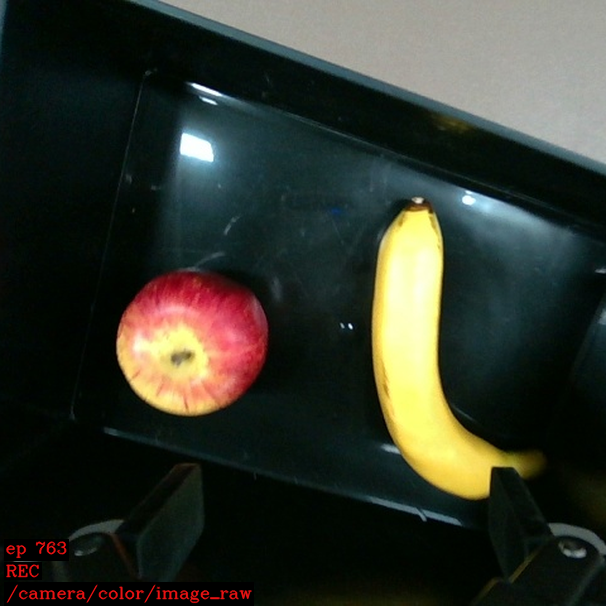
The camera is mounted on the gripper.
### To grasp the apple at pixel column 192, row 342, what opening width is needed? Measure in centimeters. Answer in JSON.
{"result_cm": 7.1}

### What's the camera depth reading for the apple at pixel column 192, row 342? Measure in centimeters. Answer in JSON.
{"result_cm": 23.3}

